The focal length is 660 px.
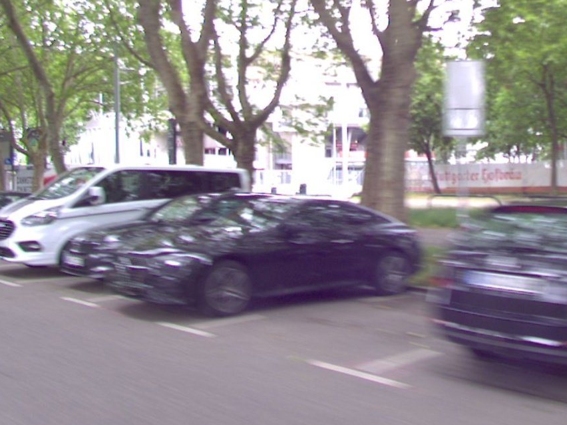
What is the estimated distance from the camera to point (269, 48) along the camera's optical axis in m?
35.8

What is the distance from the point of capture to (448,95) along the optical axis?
1068 cm

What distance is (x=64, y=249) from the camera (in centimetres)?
1021

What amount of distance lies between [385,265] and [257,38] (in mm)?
28013

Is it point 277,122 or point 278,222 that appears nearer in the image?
point 278,222

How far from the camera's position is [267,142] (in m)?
29.2

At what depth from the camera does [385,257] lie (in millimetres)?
9506

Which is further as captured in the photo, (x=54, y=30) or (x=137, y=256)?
(x=54, y=30)

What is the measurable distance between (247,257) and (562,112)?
126ft

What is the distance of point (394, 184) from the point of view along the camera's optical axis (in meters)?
12.6

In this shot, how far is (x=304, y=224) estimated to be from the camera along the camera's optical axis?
8.58 meters

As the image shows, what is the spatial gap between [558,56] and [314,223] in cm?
3031

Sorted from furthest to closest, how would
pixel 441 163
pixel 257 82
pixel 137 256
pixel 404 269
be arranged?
pixel 441 163, pixel 257 82, pixel 404 269, pixel 137 256

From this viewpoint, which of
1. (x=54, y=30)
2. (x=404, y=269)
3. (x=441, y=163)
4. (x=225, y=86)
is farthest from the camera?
(x=441, y=163)

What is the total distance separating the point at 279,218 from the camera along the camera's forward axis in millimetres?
10350

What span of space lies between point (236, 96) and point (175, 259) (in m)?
22.5

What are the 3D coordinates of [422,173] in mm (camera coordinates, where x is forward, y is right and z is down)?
(49223, 10531, -2806)

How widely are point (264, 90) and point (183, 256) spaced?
22.4m

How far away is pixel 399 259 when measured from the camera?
31.7 ft

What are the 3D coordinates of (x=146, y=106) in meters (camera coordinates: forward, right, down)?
(46.09, -9.16, -7.06)

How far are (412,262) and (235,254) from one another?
2961 mm

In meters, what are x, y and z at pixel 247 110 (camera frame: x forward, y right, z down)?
(28.25, -1.50, -4.22)

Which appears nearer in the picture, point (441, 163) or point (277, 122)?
point (277, 122)
